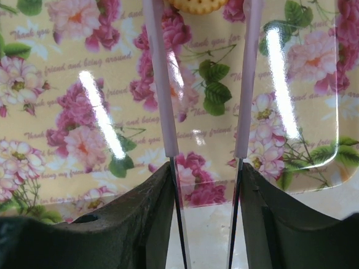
Query: You're trying to reach the floral tray at (48, 103). Move left or right? Reply in plain English.
Result: The floral tray at (48, 103) is positioned to the gripper's left.
Query: How far ahead of the fingertips, along the approach axis, is the floral tray at (48, 103)? Reply in plain English.
Result: In the pointing direction, the distance still to close between the jaws and the floral tray at (48, 103) is 0.052 meters.
